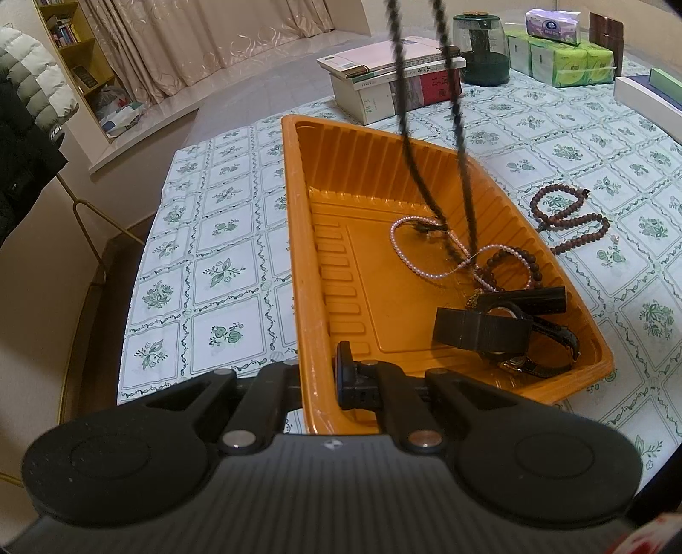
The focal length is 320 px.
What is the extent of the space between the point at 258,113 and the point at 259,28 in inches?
56.58

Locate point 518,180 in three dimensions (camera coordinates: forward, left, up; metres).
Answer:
(0.335, -0.231, 0.111)

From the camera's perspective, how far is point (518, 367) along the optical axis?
7.22 inches

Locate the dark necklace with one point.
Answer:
(431, 200)

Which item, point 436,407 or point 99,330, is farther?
point 99,330

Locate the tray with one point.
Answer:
(316, 264)

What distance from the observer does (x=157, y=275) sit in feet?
1.269

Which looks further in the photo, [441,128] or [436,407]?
[441,128]

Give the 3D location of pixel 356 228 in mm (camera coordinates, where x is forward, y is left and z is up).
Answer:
(277, -21, 37)

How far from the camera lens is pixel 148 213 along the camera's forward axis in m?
1.456

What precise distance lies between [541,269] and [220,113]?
2.858 ft

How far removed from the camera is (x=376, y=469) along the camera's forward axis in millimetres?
49

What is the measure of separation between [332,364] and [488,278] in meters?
0.192

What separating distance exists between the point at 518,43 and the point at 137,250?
177.6 centimetres

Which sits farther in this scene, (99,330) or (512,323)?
(99,330)

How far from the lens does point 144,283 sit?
1.255 feet

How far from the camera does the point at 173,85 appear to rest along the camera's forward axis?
5.254 ft

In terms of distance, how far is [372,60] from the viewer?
466 mm

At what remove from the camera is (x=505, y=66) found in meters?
0.504
